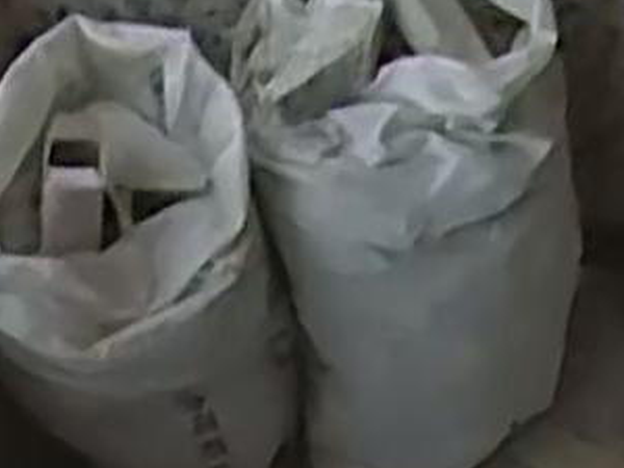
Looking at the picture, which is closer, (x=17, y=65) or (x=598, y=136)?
(x=17, y=65)

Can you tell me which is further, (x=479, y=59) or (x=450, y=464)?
(x=450, y=464)

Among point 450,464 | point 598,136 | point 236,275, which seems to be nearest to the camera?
point 236,275

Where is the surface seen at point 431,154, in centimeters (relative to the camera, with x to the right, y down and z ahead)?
(10.5, -6.9, 123.6)

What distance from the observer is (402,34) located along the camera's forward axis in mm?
1281

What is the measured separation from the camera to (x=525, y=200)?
126.0 cm

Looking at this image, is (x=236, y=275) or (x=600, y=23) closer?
(x=236, y=275)

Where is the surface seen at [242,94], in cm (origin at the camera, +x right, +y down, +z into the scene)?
(-6.5, -13.1, 131.8)

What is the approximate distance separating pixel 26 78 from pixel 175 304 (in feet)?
0.860

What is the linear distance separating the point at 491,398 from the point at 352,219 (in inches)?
9.84

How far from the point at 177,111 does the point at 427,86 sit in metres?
0.239

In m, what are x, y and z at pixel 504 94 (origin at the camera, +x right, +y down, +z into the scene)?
(0.165, -0.120, 1.210)

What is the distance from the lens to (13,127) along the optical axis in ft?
4.137

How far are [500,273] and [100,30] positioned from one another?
1.434 feet

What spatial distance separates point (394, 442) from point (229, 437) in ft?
0.540

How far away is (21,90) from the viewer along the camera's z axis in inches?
50.38

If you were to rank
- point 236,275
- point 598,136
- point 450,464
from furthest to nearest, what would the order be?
point 598,136 → point 450,464 → point 236,275

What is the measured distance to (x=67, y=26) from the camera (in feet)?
4.347

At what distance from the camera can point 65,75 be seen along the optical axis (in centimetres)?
131.1

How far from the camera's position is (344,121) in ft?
4.146

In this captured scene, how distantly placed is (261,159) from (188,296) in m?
0.154

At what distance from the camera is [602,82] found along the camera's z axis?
1477 mm

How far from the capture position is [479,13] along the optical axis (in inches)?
51.09
